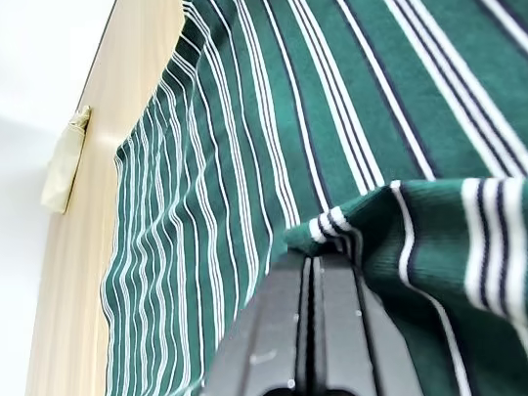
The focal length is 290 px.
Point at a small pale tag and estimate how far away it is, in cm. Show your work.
Location: (64, 160)
Edge pixels: (51, 210), (77, 113)
Size in the image = sqrt((77 - 51)^2 + (210 - 113)^2) = 100 px
Real size: about 20.2 cm
Distance = focal length * real size / size in the image = 290 * 20.2 / 100 = 58.6 cm
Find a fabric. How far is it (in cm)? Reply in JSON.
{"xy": [381, 209], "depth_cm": 7.4}
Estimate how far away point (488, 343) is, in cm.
6.2
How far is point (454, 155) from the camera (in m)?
0.095
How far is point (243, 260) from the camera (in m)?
0.156
